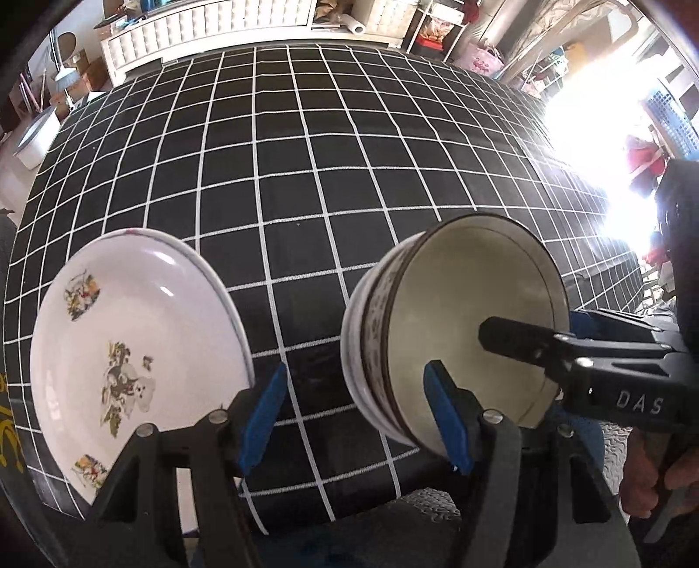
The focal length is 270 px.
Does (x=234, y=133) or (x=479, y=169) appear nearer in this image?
(x=234, y=133)

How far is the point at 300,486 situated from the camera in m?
0.141

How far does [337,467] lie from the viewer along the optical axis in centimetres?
15.1

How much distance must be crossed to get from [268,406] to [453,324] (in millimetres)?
96

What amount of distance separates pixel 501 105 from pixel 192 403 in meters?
0.618

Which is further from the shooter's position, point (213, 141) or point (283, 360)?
point (213, 141)

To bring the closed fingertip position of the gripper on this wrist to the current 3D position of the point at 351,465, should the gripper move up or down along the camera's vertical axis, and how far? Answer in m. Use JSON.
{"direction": "down", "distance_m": 0.081}

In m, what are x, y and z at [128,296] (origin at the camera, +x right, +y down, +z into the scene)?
(-0.144, 0.002, 0.126)

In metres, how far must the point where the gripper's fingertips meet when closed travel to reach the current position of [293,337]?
0.056

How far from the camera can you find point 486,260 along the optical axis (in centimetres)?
12.4

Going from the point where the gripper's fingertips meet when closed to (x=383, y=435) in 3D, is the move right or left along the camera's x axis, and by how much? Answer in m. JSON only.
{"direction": "right", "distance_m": 0.021}

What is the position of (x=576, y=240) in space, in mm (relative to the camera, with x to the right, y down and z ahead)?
(336, -79, 292)

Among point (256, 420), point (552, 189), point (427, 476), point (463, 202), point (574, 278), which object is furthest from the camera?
point (552, 189)

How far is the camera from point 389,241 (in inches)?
8.18

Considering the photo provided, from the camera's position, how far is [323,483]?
145 mm

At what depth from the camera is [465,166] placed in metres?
0.261

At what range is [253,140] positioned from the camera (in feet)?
0.685

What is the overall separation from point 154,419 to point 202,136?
247 millimetres

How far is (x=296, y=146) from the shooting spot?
0.217 meters

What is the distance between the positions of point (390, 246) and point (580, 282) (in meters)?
0.288

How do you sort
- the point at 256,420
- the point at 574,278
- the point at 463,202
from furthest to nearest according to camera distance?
the point at 574,278 > the point at 463,202 > the point at 256,420

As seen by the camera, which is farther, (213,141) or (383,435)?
(213,141)

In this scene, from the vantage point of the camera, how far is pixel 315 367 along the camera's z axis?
169 millimetres

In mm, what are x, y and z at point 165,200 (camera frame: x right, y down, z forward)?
(-158, -78, 175)

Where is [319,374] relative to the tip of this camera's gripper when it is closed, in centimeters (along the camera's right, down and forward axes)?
(-2.2, 1.8, 3.7)

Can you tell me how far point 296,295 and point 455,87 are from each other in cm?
43.9

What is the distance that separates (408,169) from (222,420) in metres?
0.250
